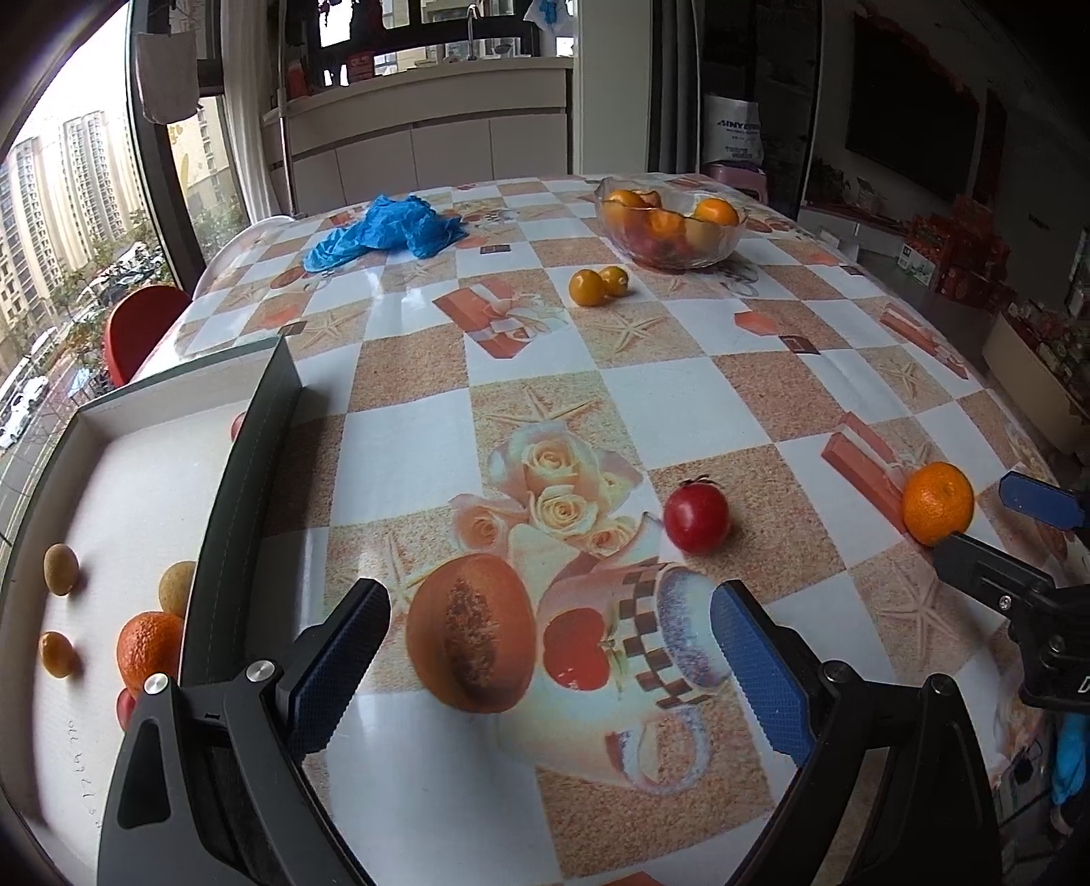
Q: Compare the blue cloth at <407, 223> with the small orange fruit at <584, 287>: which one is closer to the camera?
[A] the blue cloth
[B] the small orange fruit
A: B
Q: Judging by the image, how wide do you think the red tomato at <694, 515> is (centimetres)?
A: 2.2 centimetres
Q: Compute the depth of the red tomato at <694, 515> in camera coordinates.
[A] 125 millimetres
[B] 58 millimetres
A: A
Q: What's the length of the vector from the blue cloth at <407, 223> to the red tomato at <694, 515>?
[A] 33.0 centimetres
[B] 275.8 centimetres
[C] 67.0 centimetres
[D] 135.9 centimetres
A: A
